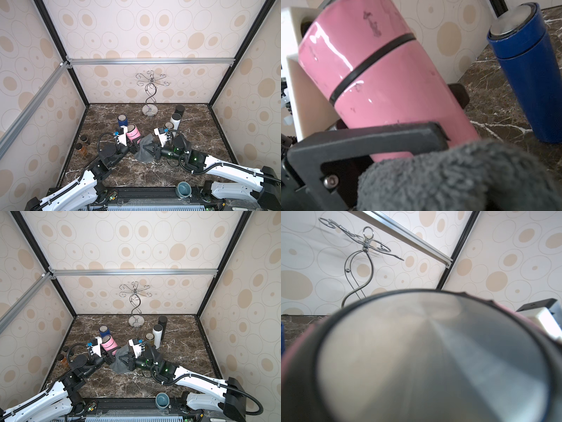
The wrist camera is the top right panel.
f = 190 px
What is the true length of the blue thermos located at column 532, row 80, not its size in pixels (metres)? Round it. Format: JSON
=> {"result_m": 0.22}
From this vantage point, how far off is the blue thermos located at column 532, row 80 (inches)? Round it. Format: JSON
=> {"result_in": 10}
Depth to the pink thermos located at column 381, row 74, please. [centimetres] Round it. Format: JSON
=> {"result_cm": 9}
